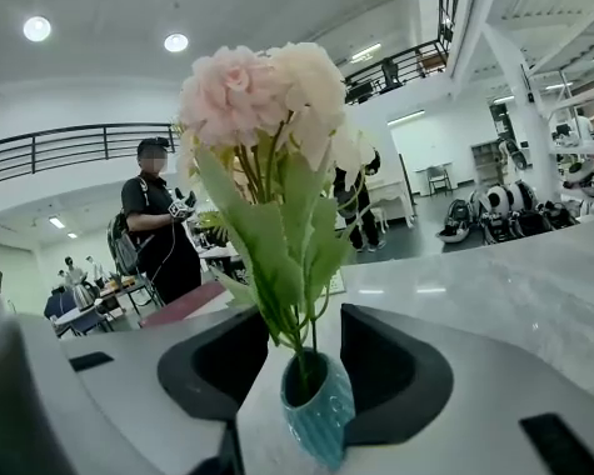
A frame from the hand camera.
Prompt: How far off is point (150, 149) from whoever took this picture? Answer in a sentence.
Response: From where the picture was taken, point (150, 149) is about 98 centimetres away.

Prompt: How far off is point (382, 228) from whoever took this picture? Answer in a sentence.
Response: From where the picture was taken, point (382, 228) is about 288 centimetres away.

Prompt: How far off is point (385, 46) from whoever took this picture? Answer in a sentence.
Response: From where the picture was taken, point (385, 46) is about 443 centimetres away.

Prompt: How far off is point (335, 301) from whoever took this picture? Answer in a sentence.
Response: From where the picture was taken, point (335, 301) is about 36 centimetres away.

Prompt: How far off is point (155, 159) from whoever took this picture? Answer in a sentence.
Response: From where the picture was taken, point (155, 159) is about 101 centimetres away.

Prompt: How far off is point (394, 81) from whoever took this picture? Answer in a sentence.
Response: From where the picture was taken, point (394, 81) is about 343 centimetres away.

